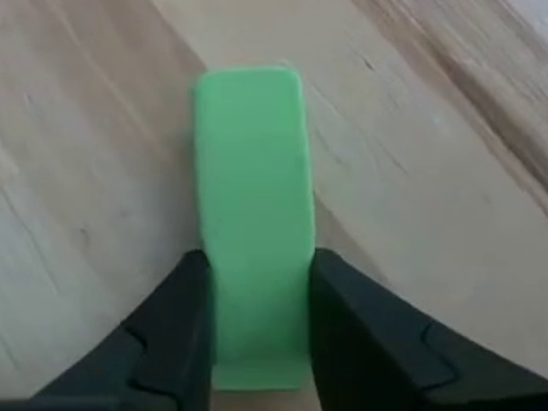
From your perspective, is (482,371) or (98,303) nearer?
(482,371)

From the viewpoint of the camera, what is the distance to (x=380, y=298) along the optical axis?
0.088 metres

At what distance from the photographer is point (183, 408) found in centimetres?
6.1

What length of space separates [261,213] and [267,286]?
0.042ft

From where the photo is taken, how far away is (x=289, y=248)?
10.2 cm

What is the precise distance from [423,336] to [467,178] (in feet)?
0.168

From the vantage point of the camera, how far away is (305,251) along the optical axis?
0.336 ft

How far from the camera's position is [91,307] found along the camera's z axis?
0.109 metres

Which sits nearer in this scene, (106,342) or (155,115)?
(106,342)

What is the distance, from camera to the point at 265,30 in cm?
11.9

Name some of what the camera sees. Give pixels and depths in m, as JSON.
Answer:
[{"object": "green block", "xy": [253, 216], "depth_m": 0.102}]

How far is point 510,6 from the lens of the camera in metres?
0.123

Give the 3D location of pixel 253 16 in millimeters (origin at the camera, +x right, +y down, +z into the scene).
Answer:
(-5, -40, 119)

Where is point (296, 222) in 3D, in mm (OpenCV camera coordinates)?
(4, 3, 103)

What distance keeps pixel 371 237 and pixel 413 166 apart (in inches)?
0.66

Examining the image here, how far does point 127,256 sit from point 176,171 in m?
0.020

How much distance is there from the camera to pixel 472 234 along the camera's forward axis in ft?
0.382

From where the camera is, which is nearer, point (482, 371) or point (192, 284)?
point (482, 371)
